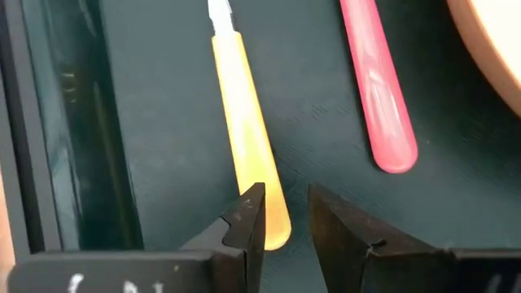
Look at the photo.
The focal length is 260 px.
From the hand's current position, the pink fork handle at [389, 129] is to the right.
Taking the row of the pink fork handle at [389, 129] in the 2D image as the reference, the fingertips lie below it.
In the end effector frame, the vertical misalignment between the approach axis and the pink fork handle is 2 cm up.
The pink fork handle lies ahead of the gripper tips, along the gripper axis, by 2 cm.
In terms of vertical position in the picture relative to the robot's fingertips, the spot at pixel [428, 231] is further down.
